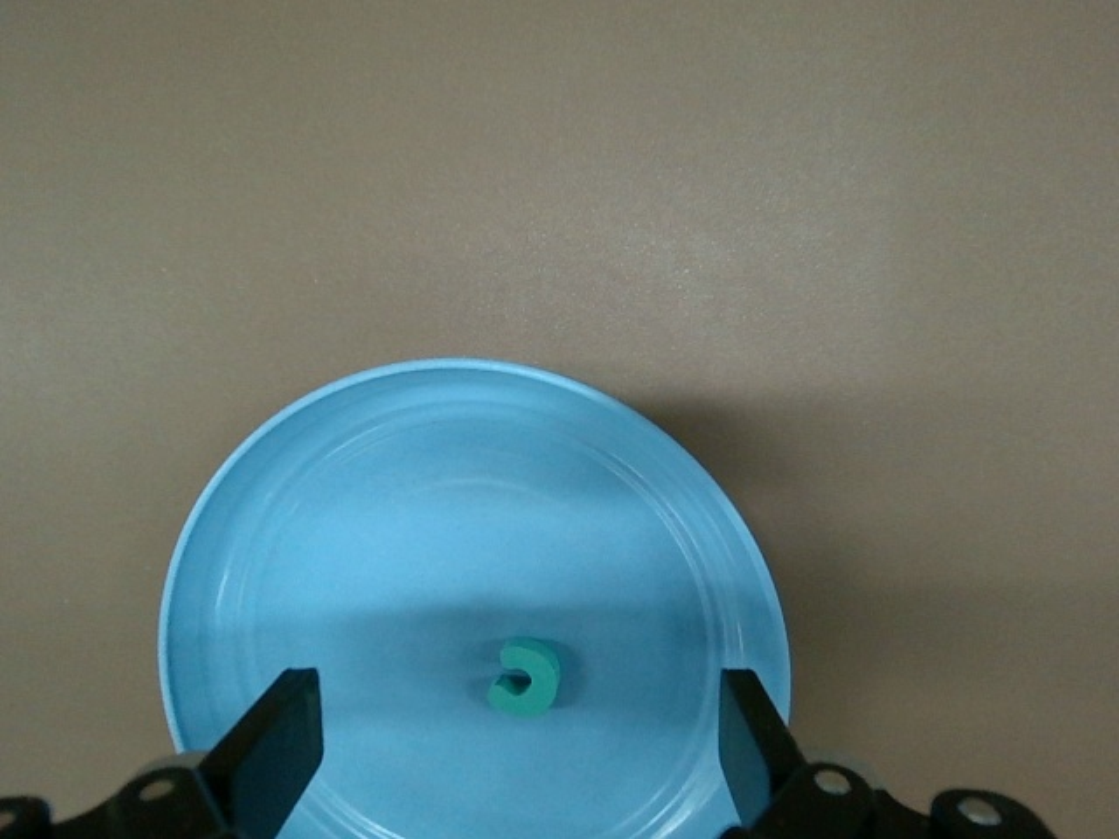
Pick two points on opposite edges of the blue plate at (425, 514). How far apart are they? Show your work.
True span ~ 19.1 cm
Edges: (165, 599), (775, 599)
Apparent span = 775 - 165 = 610 px
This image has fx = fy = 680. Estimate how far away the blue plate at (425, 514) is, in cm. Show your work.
Depth = focal length * true span / apparent span = 680 * 19.1 / 610 = 21.3 cm
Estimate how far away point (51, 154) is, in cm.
23.2
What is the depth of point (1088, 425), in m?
0.207
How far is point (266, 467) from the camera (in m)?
0.217
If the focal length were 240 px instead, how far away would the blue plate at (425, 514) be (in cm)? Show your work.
Depth = focal length * true span / apparent span = 240 * 19.1 / 610 = 7.5 cm
